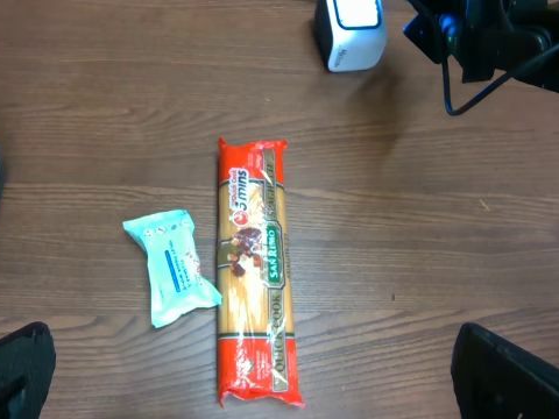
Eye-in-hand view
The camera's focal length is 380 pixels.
Please give distance of the spot at column 363, row 221 from the spot at column 447, row 284. (in millimetres)

Roughly 130 millimetres

Now find how far the spot at column 21, row 388 is from the spot at column 291, row 38. (in millimetres)

Roughly 637 millimetres

Tell me the distance between the camera and the spot at column 363, row 221. (in millimetres)

Roughly 511 millimetres

In the actual world, the spot at column 221, row 234 is how far from the spot at column 522, row 277 (millimetres)?

Roughly 401 millimetres

Guess how far the spot at column 447, row 284 is from the lens. (in millimetres)

Roughly 498 millimetres

Depth-wise, which is further back, the spot at column 490, row 234 or the spot at column 21, row 388?

The spot at column 490, row 234

Depth estimate for the spot at column 522, row 277, please. (in millimetres)

Roughly 525 millimetres

